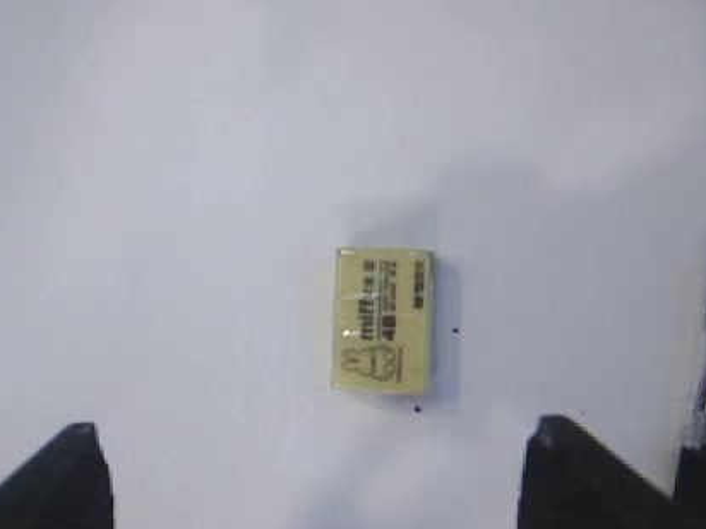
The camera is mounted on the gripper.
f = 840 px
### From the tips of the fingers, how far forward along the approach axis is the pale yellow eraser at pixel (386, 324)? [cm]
6.3 cm

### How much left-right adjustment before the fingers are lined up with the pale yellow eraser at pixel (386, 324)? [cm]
1.8 cm right

